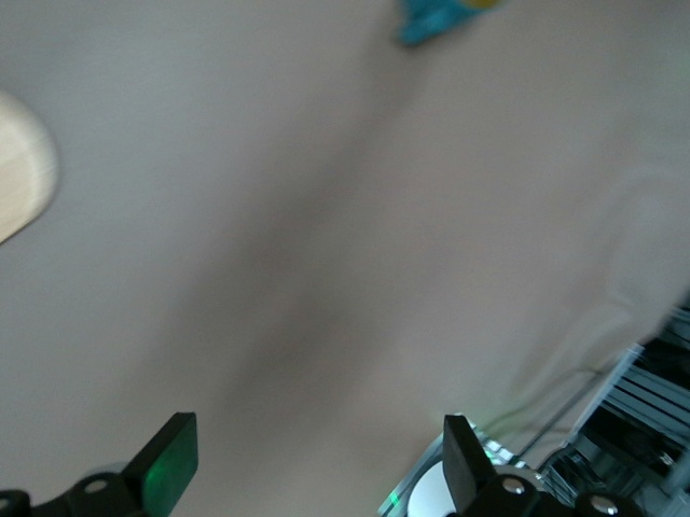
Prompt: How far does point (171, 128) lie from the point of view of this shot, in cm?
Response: 40.4 cm

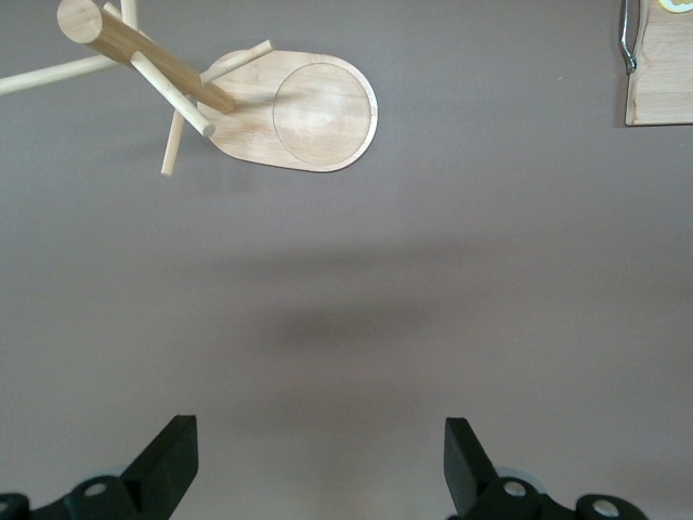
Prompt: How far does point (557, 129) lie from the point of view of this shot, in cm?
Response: 51.2 cm

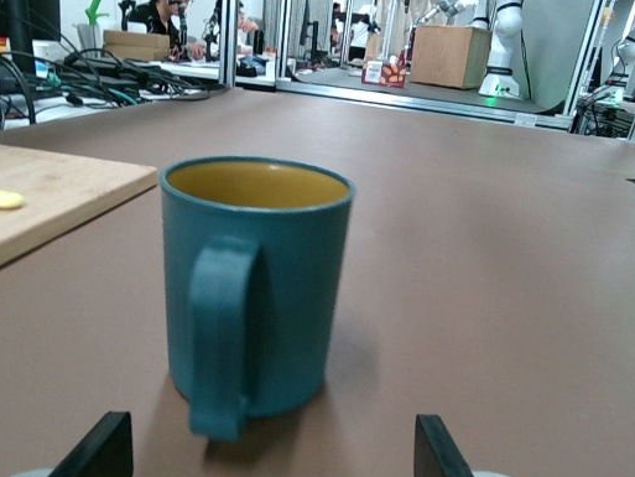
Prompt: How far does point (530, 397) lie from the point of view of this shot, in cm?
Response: 23.1 cm

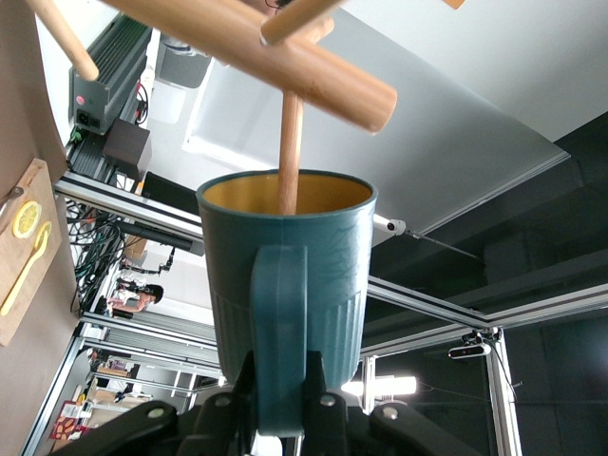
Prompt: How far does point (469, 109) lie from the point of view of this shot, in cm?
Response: 294.5 cm

